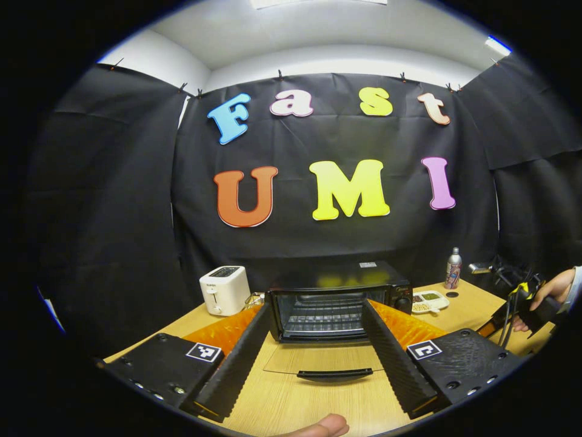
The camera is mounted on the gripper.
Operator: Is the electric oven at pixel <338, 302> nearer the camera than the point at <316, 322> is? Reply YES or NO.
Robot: NO
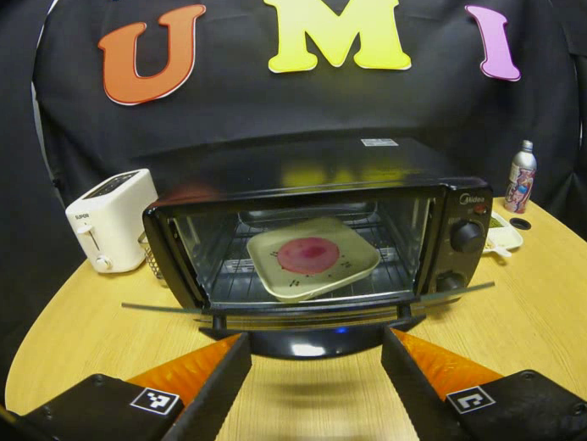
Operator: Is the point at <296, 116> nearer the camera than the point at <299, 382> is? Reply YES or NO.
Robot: NO
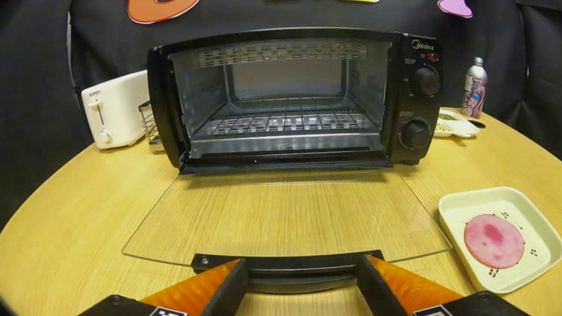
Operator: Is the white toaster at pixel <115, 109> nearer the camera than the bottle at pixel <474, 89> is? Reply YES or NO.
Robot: YES
